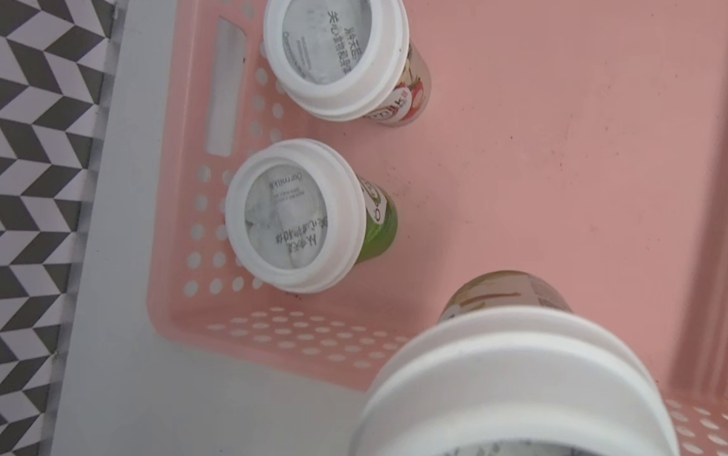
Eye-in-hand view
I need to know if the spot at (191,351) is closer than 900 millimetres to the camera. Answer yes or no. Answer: yes
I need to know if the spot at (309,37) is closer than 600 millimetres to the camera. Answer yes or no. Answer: yes
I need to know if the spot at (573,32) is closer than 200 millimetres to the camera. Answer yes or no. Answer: no
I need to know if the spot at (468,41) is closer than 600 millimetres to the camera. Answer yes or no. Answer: yes
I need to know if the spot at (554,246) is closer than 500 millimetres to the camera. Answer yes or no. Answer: yes
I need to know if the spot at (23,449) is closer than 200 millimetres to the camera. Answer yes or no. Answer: no
